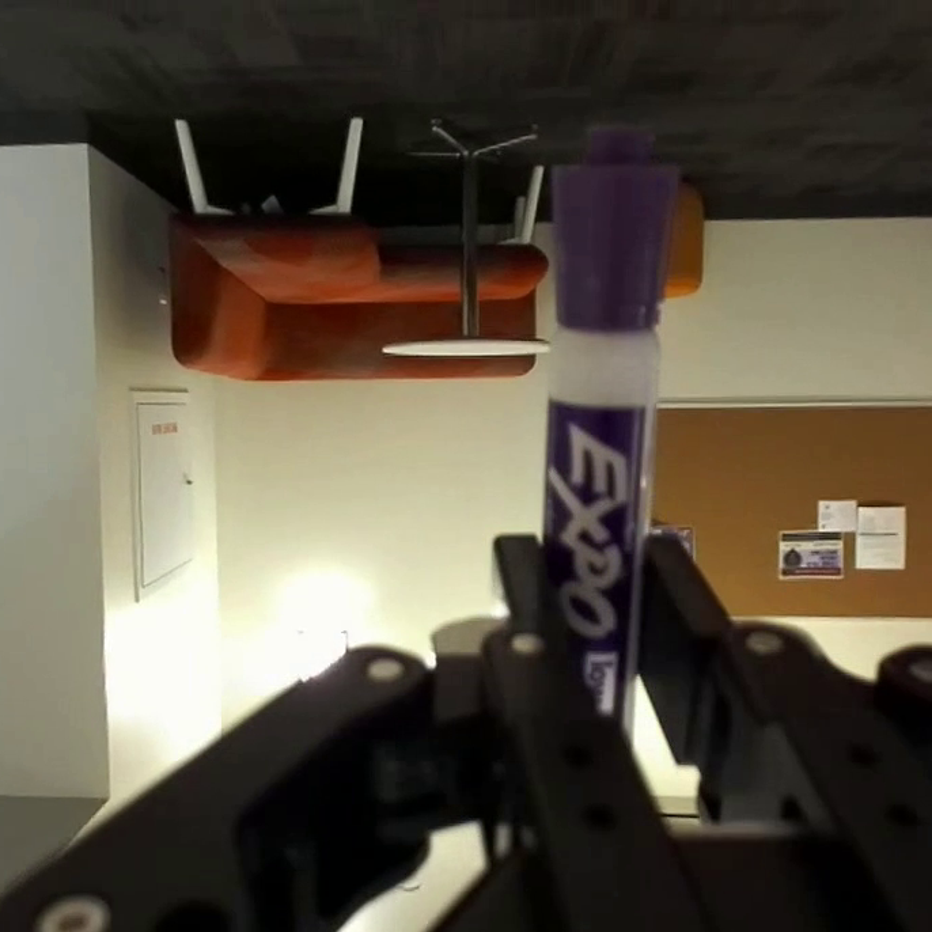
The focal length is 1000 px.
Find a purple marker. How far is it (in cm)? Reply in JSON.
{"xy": [616, 192], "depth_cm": 13.5}
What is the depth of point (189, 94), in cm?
295.6
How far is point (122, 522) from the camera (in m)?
3.58
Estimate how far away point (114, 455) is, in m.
3.49
